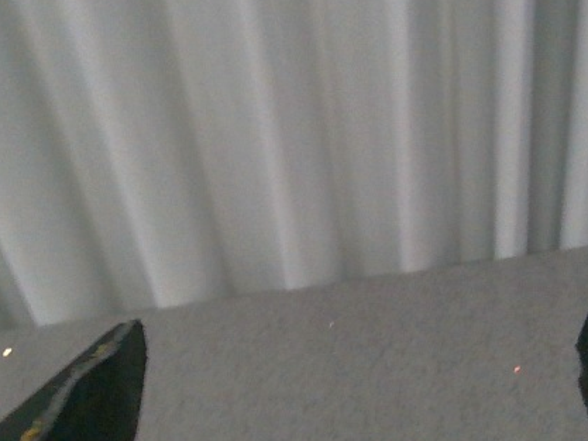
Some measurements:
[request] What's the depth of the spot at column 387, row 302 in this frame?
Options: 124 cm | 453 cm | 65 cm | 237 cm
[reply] 65 cm
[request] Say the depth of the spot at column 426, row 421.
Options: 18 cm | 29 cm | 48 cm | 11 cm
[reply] 48 cm
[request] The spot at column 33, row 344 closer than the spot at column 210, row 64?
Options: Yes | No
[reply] No
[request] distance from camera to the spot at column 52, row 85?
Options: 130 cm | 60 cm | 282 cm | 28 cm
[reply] 60 cm
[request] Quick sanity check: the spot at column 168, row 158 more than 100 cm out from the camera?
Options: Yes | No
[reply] No
